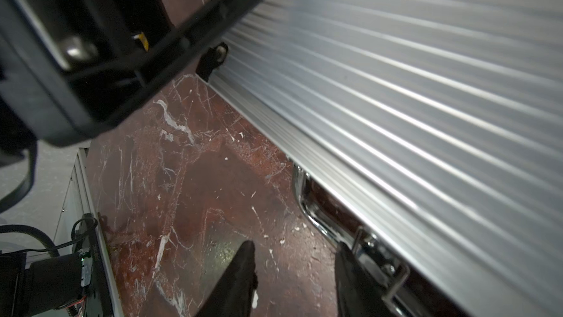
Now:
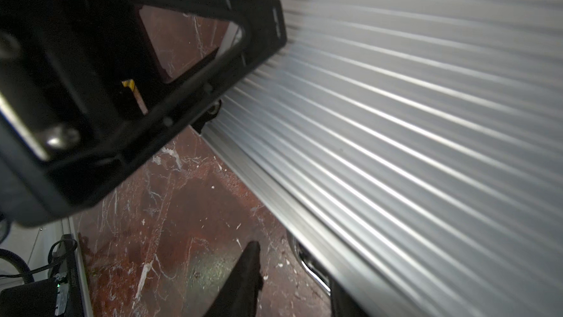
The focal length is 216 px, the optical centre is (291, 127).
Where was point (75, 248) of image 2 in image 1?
[95, 226]
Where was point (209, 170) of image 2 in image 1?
[222, 143]
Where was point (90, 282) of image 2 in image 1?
[112, 256]
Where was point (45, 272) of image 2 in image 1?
[69, 247]
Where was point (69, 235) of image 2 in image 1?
[89, 214]
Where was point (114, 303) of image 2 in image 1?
[135, 274]
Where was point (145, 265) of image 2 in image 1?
[163, 237]
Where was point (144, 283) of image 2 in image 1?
[162, 254]
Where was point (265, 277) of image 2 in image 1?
[282, 241]
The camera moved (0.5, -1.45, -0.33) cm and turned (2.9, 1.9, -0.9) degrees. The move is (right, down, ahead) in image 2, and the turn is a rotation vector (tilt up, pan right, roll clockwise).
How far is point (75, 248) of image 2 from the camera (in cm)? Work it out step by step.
In image 1: (95, 226)
Lens distortion: small, but non-square pixels can throw off triangulation
Estimated depth ~ 35.1 cm
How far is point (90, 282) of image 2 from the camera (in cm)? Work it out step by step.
In image 1: (112, 256)
Lens distortion: small, but non-square pixels can throw off triangulation
Estimated depth ~ 30.0 cm
